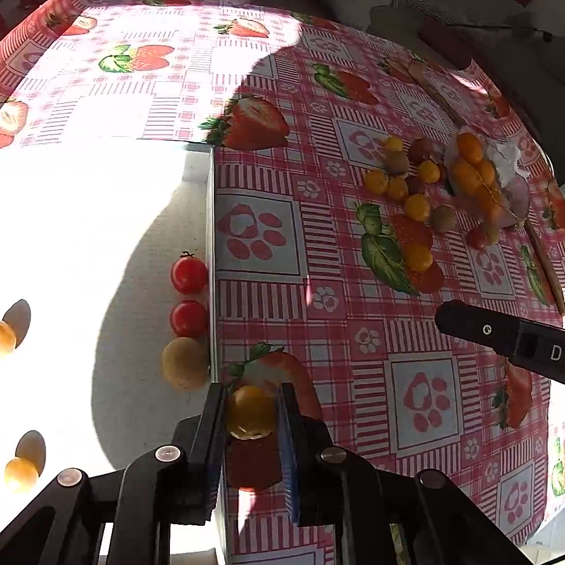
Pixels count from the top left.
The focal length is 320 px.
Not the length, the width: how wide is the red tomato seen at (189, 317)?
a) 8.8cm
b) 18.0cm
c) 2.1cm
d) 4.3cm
c
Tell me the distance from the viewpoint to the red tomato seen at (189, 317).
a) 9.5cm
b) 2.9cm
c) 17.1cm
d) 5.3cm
c
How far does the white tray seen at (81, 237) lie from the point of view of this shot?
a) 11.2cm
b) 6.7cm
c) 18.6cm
c
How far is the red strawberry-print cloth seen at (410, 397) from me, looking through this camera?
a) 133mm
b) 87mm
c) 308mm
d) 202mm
d
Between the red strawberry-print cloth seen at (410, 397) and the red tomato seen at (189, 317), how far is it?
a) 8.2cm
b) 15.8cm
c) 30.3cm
b
